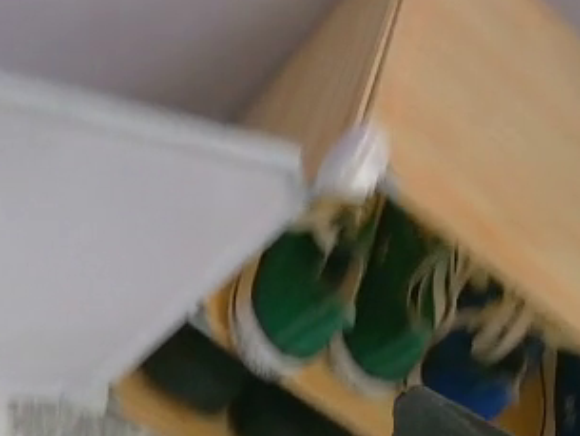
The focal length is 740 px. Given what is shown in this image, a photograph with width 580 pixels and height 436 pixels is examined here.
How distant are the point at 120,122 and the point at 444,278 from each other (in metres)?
0.298

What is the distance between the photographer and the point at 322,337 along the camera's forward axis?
46.4cm

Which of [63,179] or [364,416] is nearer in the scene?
[63,179]

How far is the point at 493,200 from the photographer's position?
1.327 ft

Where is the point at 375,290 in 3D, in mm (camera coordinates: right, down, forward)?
(56, 49, 505)

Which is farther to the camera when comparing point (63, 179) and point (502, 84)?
point (502, 84)

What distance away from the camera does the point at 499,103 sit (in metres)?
0.468

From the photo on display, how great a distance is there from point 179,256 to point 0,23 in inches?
12.16

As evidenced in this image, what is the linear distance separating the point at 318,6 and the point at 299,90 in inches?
5.01

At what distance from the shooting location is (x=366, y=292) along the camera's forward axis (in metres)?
0.505

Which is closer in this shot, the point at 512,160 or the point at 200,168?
the point at 200,168

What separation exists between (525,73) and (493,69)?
0.038 m

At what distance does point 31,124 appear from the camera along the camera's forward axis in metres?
0.277

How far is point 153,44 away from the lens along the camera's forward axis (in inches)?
24.71

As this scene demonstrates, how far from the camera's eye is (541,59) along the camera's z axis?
0.544 meters

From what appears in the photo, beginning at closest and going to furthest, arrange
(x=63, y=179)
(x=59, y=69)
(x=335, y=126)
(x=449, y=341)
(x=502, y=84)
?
(x=63, y=179)
(x=335, y=126)
(x=502, y=84)
(x=449, y=341)
(x=59, y=69)

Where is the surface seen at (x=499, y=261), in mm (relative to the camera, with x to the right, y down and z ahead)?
(100, 22, 377)

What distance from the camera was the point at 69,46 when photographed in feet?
1.991

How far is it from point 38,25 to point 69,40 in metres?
0.028

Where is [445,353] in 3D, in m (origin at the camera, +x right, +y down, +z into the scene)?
(0.111, 0.099, 0.547)

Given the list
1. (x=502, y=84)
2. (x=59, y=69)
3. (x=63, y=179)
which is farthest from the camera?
(x=59, y=69)

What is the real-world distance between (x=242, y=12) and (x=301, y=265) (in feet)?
0.807

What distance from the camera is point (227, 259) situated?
39.1 centimetres
